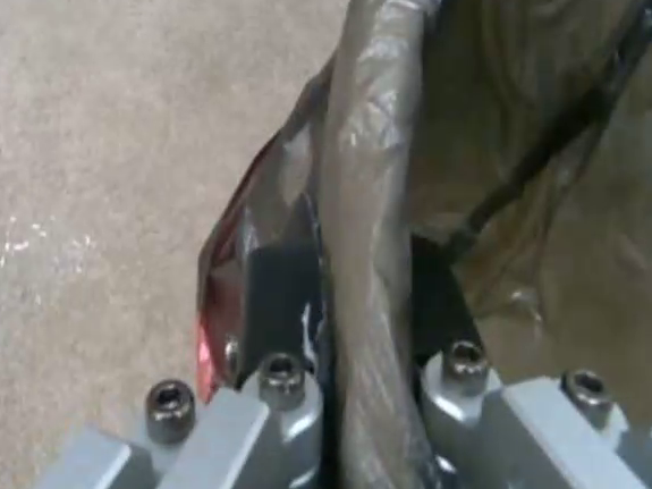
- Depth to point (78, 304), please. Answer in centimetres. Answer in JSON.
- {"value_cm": 27.5}
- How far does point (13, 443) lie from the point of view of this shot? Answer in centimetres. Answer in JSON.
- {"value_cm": 24.5}
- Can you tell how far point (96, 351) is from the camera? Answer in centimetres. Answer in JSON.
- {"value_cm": 27.2}
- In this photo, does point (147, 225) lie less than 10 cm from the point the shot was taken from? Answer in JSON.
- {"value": false}
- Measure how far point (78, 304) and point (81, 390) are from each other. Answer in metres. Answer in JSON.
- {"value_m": 0.033}
